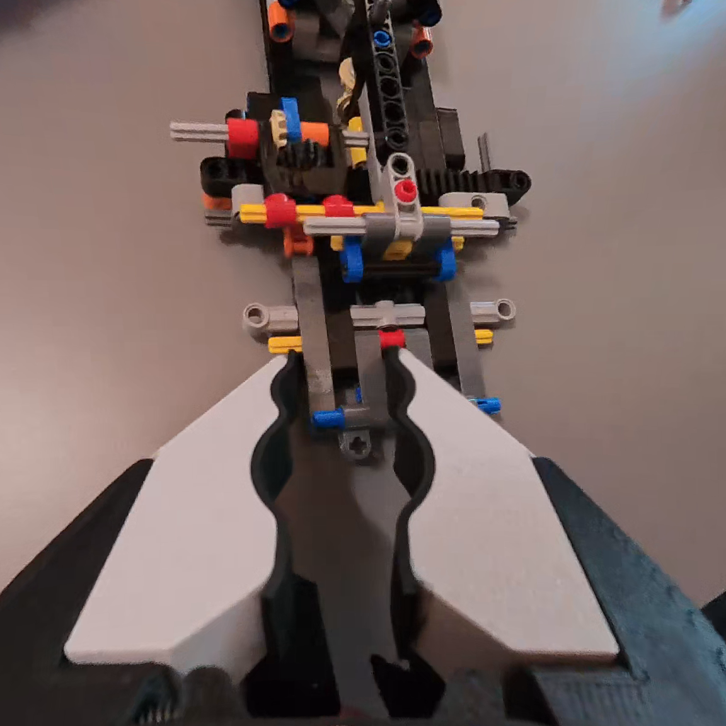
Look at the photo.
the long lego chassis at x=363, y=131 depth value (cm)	15.2
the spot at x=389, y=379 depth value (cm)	12.7
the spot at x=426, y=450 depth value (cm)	9.5
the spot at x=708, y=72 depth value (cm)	22.8
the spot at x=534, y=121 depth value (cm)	20.3
